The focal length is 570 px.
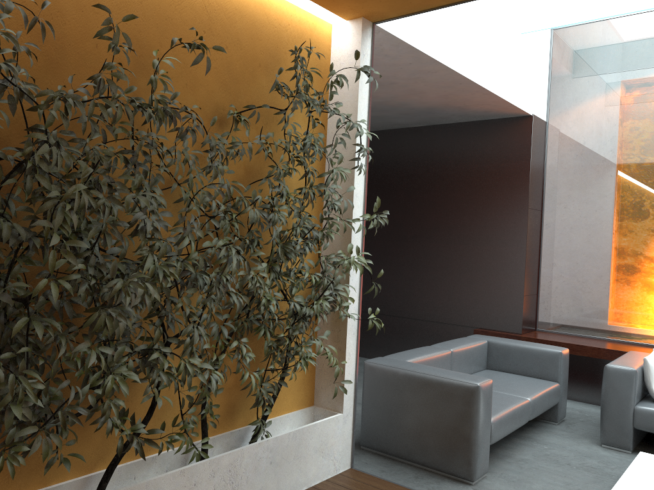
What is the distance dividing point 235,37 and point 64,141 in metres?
1.33

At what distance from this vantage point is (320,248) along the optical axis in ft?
12.7

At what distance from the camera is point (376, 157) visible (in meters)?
7.45

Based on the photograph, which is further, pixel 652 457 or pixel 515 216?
pixel 515 216

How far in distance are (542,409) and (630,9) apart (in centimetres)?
369

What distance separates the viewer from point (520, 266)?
623 centimetres

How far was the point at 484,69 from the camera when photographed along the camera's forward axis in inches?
205

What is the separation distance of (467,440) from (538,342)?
2695 mm

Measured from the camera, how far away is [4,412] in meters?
2.23

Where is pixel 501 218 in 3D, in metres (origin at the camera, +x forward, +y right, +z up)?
(6.38, 1.95, 0.30)

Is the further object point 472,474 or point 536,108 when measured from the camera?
point 536,108

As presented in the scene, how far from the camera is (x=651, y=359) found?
4.45 m

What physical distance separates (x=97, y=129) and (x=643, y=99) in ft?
18.7

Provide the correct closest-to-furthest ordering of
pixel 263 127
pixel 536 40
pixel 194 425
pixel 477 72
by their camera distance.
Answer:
1. pixel 194 425
2. pixel 263 127
3. pixel 477 72
4. pixel 536 40

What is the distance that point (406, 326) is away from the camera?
712 centimetres

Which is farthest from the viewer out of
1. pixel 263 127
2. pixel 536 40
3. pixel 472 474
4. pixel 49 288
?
pixel 536 40

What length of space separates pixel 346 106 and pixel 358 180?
506 mm

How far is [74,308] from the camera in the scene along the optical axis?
2.54 m

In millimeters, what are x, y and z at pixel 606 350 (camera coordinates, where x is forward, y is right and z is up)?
(5580, 2747, -1032)

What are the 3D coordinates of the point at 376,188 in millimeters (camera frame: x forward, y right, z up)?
(7439, 650, 738)

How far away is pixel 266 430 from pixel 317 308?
788 mm

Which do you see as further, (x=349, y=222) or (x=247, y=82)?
(x=349, y=222)

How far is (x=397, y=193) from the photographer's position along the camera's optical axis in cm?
723
